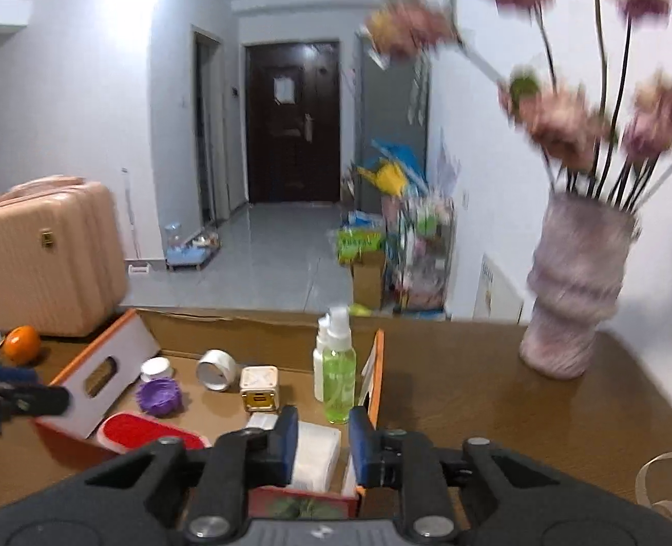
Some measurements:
Quick one: depth of the point at (387, 105)? I need it in feet. Round it. about 9 feet
Depth-wise, how much farther is the point at (268, 134) than the point at (112, 439)? I need it in feet. Round it. about 14 feet
Which of the point at (381, 289) and the point at (545, 291) is at the greater distance from the camera? the point at (381, 289)
